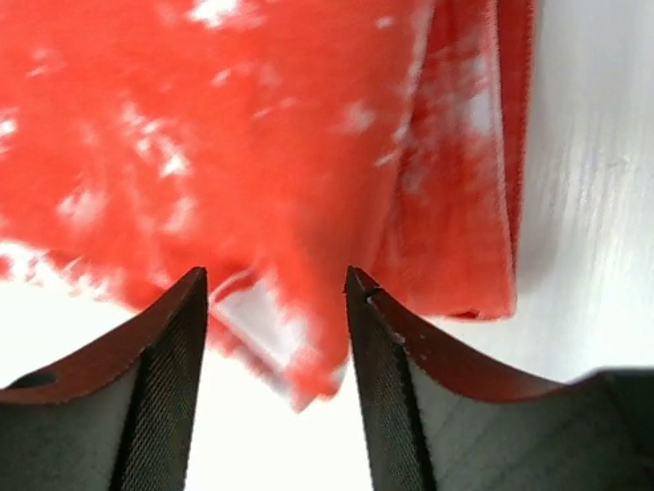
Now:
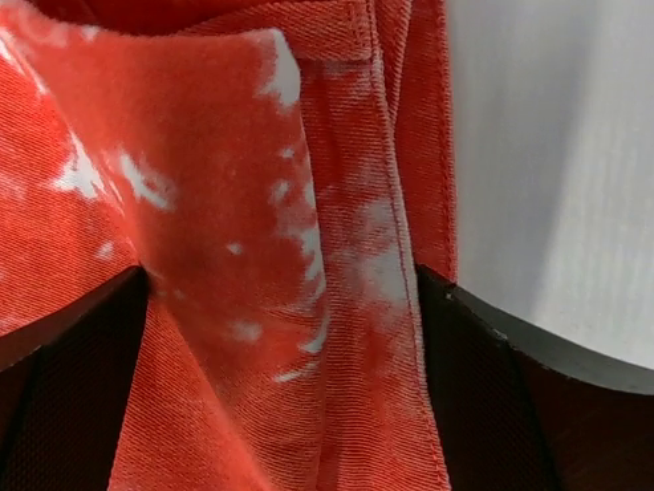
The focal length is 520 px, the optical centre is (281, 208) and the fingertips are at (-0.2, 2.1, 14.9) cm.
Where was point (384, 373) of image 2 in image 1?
[468, 189]
